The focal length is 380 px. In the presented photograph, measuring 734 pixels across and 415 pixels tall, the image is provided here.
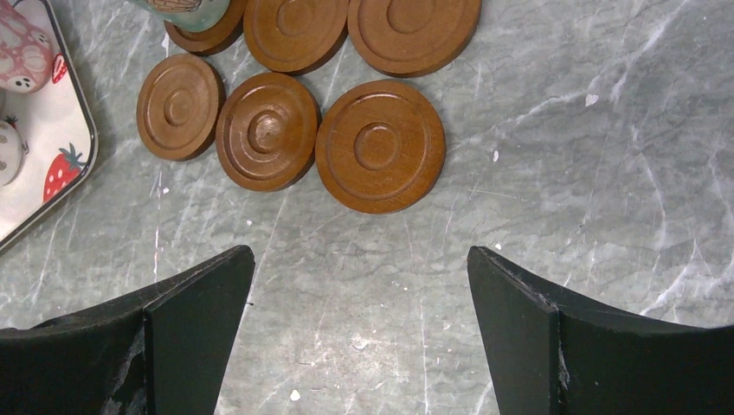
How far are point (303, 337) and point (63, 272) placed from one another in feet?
1.068

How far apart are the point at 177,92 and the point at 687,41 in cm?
43.2

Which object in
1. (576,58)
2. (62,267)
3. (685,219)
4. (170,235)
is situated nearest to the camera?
(685,219)

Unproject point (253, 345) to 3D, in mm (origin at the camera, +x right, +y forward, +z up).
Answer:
(-111, 345, -129)

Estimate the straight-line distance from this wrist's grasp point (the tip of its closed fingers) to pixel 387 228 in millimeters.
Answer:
160

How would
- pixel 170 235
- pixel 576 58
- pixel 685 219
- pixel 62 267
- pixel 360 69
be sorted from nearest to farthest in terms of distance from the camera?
pixel 685 219, pixel 576 58, pixel 360 69, pixel 170 235, pixel 62 267

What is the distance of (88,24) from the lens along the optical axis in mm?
447

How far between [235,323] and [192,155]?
11.39 inches

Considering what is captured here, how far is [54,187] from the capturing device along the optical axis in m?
0.445

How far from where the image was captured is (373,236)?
31.2 centimetres

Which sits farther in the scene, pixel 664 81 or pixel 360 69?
pixel 360 69

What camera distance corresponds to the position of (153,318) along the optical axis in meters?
0.084

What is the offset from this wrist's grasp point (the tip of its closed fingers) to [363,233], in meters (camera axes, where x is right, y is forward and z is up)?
(-0.003, 0.166, -0.004)

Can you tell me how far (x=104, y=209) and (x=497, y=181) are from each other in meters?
0.423

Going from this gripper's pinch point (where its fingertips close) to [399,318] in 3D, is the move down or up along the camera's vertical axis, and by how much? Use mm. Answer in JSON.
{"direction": "down", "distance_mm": 72}

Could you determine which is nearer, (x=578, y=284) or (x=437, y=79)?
(x=578, y=284)

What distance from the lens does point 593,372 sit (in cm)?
6.5

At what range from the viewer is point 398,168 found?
29.9cm

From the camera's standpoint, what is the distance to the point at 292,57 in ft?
1.103

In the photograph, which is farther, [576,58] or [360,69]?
[360,69]

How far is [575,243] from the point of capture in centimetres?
26.2

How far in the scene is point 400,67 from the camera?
30.1 cm

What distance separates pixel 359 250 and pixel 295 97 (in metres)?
0.147

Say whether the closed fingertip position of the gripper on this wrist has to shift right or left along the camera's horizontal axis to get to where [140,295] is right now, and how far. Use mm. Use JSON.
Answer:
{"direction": "left", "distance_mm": 52}

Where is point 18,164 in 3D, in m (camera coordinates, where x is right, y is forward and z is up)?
(-0.446, 0.467, 0.052)

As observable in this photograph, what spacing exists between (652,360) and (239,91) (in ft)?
1.207

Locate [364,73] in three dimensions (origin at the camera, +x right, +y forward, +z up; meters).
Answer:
(-0.008, 0.323, 0.114)
